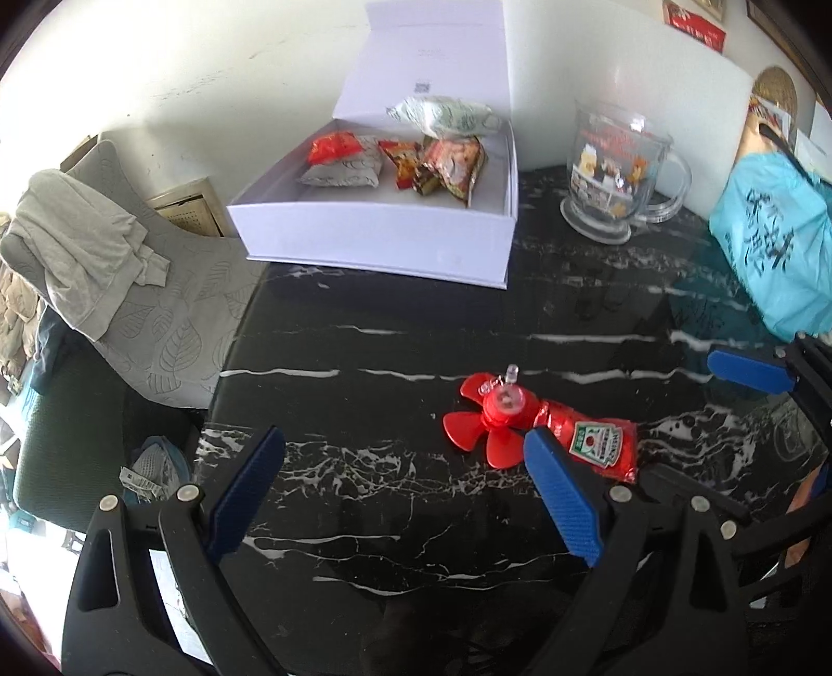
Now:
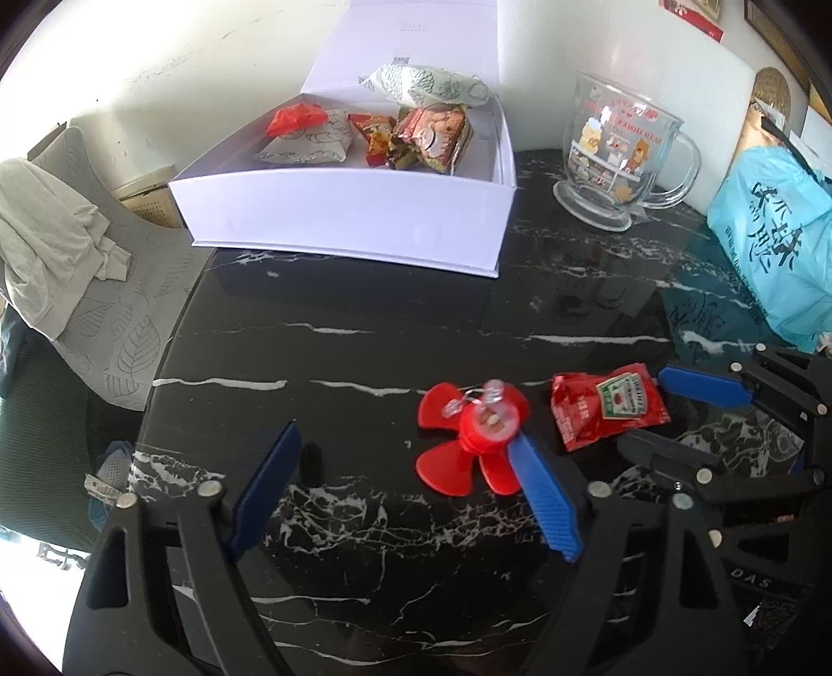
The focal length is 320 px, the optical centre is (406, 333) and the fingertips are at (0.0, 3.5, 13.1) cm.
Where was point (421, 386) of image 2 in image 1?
[444, 373]
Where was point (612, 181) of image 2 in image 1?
[608, 201]
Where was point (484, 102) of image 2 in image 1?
[497, 130]
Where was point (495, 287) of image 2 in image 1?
[505, 296]
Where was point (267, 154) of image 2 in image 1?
[308, 178]
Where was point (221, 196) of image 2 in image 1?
[276, 221]
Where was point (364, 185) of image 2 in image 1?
[396, 218]
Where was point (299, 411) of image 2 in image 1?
[348, 393]
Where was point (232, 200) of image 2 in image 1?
[286, 225]
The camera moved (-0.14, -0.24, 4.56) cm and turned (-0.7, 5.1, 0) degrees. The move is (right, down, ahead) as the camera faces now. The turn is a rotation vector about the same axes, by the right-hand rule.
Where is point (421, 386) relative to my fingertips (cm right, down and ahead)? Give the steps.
Match in image 1: (444, 373)
Lens distortion: small
With the camera's turn undone = (444, 373) rotated by (0.7, -5.1, 0) degrees = (415, 369)
Disparity in y = 369 - 386 = -17 px
Pixels from centre = 369 - 333 = 36 px
Depth = (focal length * move down - pixels from centre * move ahead) / disparity = (320 * (-0.24) - 36 * 4.56) / (-17) = (-76.8 - 164.16) / (-17) = -240.96 / (-17) = 14.2 cm
Right of the camera = (x - centre x) * depth / focal length = (421 - 406) * 14.2 / 320 = 0.7 cm
Down from the camera = (y - centre y) * depth / focal length = (386 - 333) * 14.2 / 320 = 2.4 cm
From the fingertips = (right, down, depth) - fingertips = (0.7, 2.4, 14.2) - (0.0, 3.5, 13.1) = (0.7, -1.1, 1.1) cm
Would the fingertips close on that exact spot? maybe
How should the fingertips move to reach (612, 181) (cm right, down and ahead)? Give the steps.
Match in image 1: (608, 201)
Lens distortion: too large to triangulate
Depth by eye ~ 17.8 cm
Right of the camera ~ 15.0 cm
Down from the camera ~ -11.1 cm
From the fingertips = (right, down, depth) - fingertips = (15.0, -11.1, 17.8) - (0.0, 3.5, 13.1) = (15.0, -14.6, 4.7) cm
Would the fingertips close on that exact spot? no
